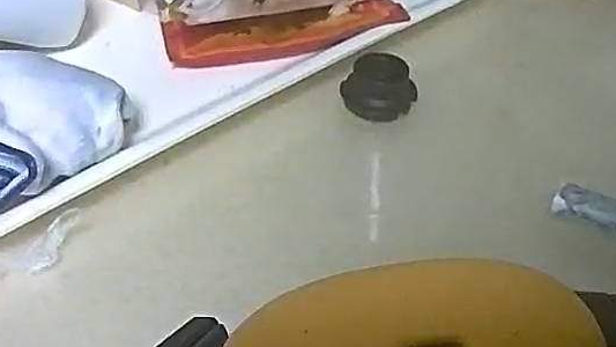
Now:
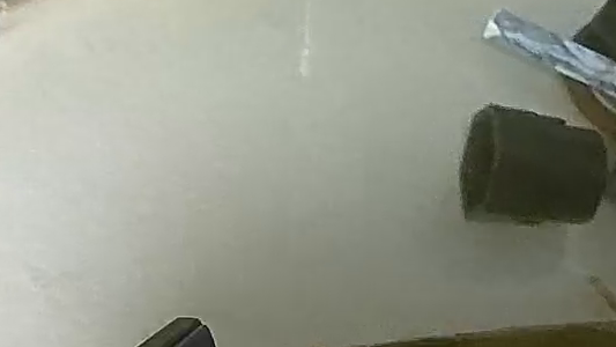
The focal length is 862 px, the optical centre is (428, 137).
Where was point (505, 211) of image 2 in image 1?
out of view
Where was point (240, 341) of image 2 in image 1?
out of view
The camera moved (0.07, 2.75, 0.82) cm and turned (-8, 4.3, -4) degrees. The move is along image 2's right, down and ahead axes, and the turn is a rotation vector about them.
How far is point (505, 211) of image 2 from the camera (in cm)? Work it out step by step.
Same point in image 1: out of view, so can't triangulate
Depth ~ 31.6 cm
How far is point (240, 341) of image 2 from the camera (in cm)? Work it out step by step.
Same point in image 1: out of view, so can't triangulate
Depth ~ 27.8 cm
